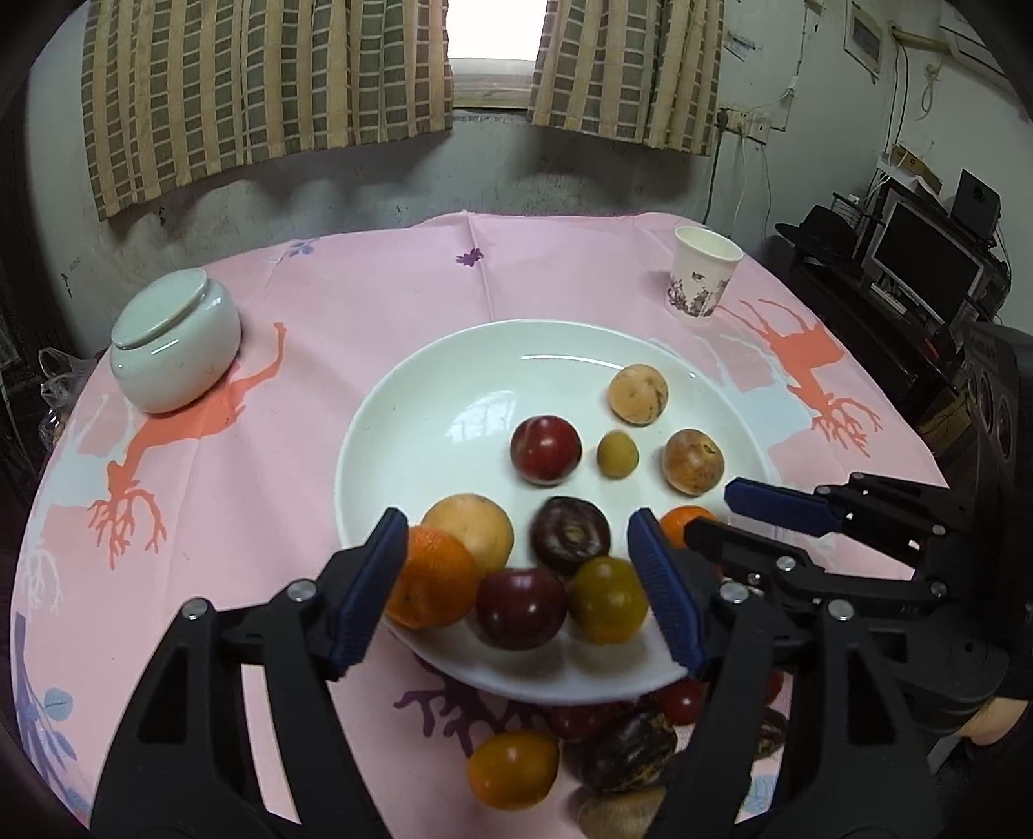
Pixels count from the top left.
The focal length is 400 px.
**Using top-left origin pixel coordinates, which of the orange located at <430, 578> or the red plum located at <546, 449> has the minimum vertical coordinate?
(A) the orange
(B) the red plum**
B

**With focus locked on the red plum located at <546, 449>, does the orange located at <430, 578> sit behind the focus or in front of the focus?
(A) in front of the focus
(B) behind the focus**
A

